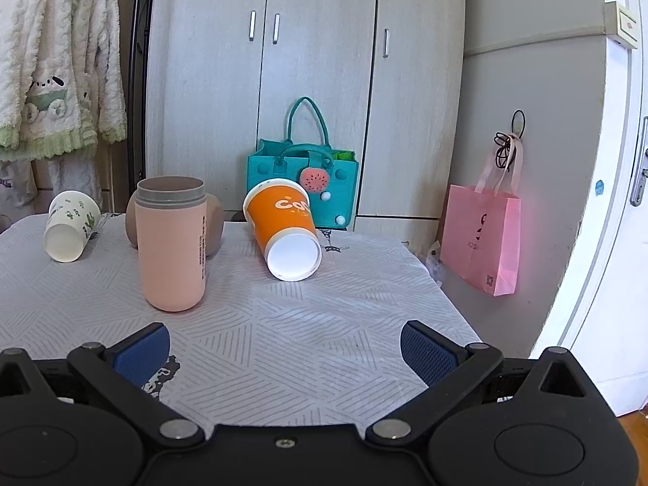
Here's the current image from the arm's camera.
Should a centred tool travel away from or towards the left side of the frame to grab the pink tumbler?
towards
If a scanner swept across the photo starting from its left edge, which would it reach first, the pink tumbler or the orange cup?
the pink tumbler
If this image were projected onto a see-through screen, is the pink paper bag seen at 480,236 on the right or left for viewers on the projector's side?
right
